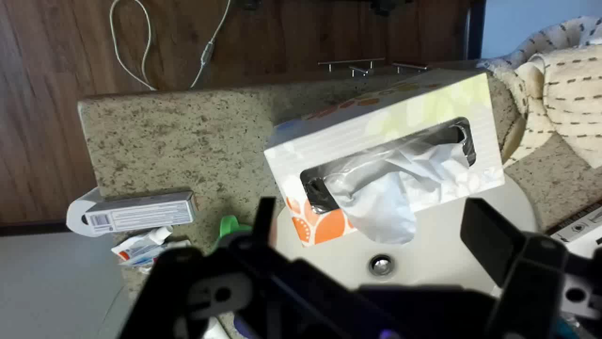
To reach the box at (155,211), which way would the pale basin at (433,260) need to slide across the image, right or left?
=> left
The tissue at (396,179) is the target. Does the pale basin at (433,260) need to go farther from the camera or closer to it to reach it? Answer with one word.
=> closer
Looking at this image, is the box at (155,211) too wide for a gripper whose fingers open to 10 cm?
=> No
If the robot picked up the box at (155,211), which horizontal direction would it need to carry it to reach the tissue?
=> right
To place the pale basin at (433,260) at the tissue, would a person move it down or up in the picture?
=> up
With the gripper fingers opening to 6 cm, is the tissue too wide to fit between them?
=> Yes
